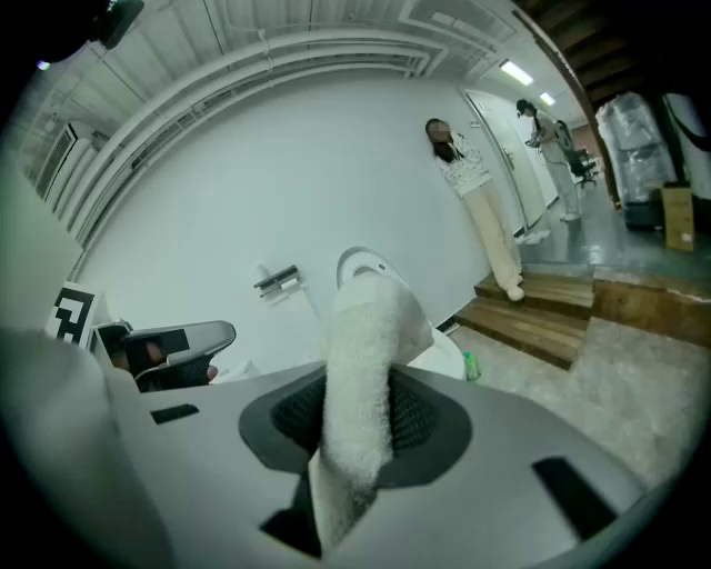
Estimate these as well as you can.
(1) How far into the scene is the point at (304,272), counting from the camera? No need to be exact. Reply in plain English.
Solution: Estimated at 109 centimeters.
(2) distance camera the point at (241,321)
No need to be exact. Reply in plain English.
Solution: It's 101 centimeters away.
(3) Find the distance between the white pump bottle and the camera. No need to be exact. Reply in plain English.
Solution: This photo doesn't show any white pump bottle.
(4) distance from camera to the cloth? No need to be exact. Reply in plain English.
Solution: Roughly 9 centimeters from the viewpoint.
